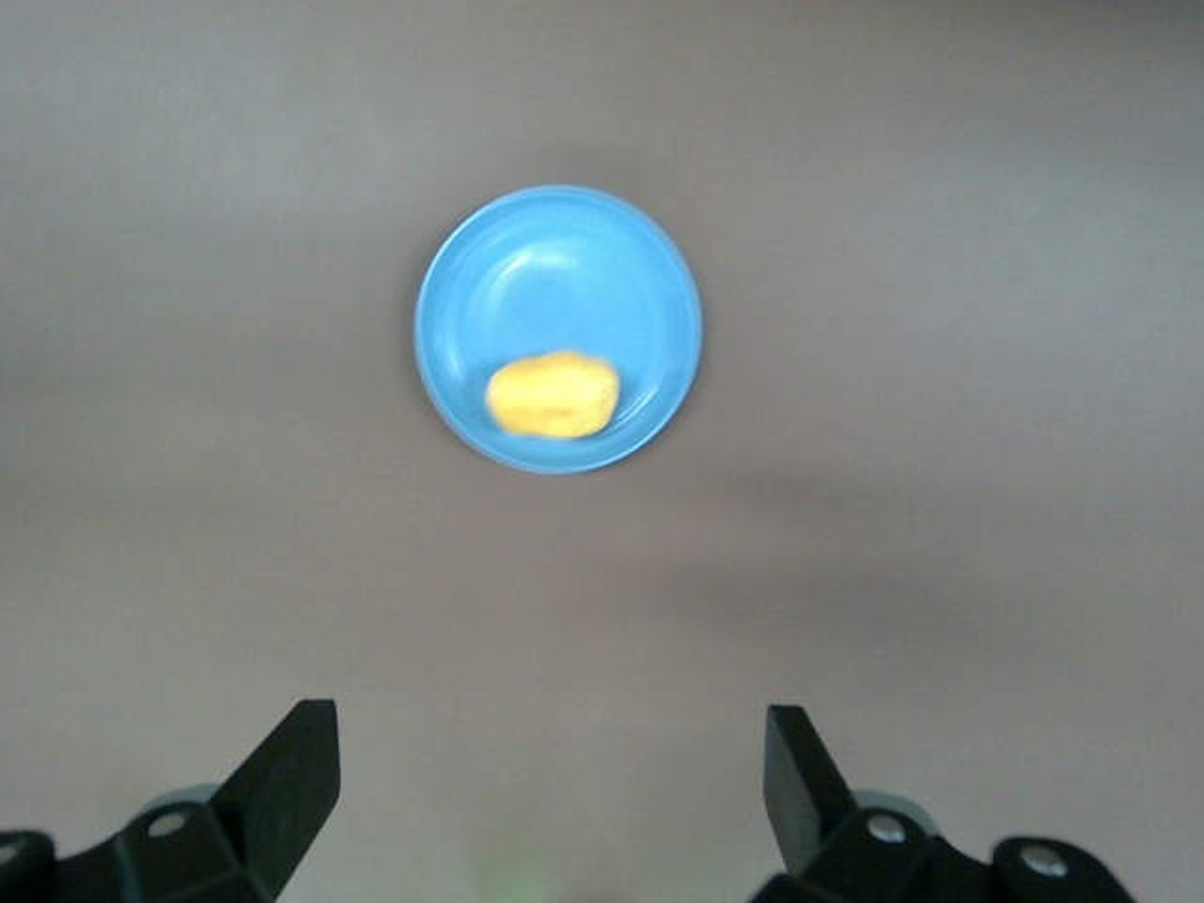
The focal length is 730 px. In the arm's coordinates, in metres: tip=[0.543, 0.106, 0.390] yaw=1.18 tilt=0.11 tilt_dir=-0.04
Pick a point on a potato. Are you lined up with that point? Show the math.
Potato: pixel (561, 394)
Spot straight below the gripper: (567, 433)
Error right in the picture ≈ -0.003 m
Error up in the picture ≈ 0.028 m
Picture right, in the arm's axes = (cos(yaw), sin(yaw)) = (cos(1.18), sin(1.18)) = (0.381, 0.925)
Picture up, in the arm's axes = (-sin(yaw), cos(yaw)) = (-0.925, 0.381)
Move = error right × picture right + error up × picture up = -0.003 × (0.381, 0.925) + 0.028 × (-0.925, 0.381) = (-0.027, 0.008) m
Goal = tip + move = (0.543, 0.106) + (-0.027, 0.008) = (0.516, 0.114) m
Distance to move = √((-0.027)² + 0.008²) = 0.028 m
Lined up (within 0.02 m)? 0.028 ≥ 0.02, so no
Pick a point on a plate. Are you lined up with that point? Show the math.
Plate: pixel (557, 268)
Spot straight below the gripper: (567, 433)
Error right in the picture ≈ -0.004 m
Error up in the picture ≈ 0.112 m
Picture right, in the arm's axes = (cos(yaw), sin(yaw)) = (cos(1.18), sin(1.18)) = (0.381, 0.925)
Picture up, in the arm's axes = (-sin(yaw), cos(yaw)) = (-0.925, 0.381)
Move = error right × picture right + error up × picture up = -0.004 × (0.381, 0.925) + 0.112 × (-0.925, 0.381) = (-0.105, 0.039) m
Goal = tip + move = (0.543, 0.106) + (-0.105, 0.039) = (0.438, 0.145) m
Distance to move = √((-0.105)² + 0.039²) = 0.112 m
Lined up (within 0.02 m)? 0.112 ≥ 0.02, so no
